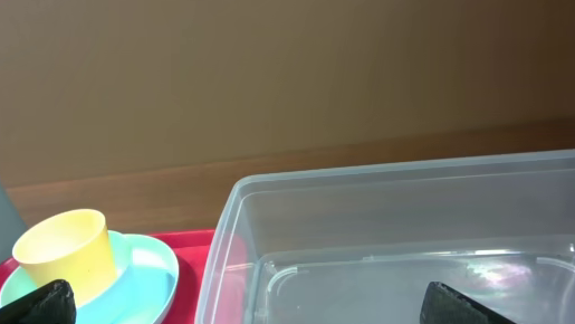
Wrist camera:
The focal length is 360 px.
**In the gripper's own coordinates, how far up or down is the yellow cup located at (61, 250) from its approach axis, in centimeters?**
Move 13 cm down.

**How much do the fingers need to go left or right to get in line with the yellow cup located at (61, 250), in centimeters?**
Something like 16 cm to the left.

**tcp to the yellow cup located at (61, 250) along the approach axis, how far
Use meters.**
Looks like 0.18 m.

